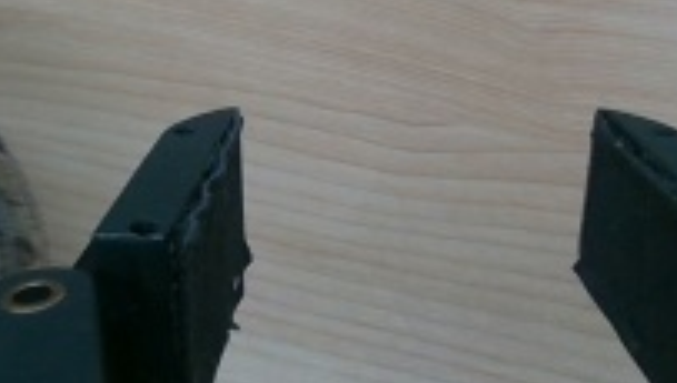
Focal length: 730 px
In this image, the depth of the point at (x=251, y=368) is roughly 164 millimetres.
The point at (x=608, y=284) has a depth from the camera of 96 millimetres.
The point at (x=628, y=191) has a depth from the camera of 88 millimetres.
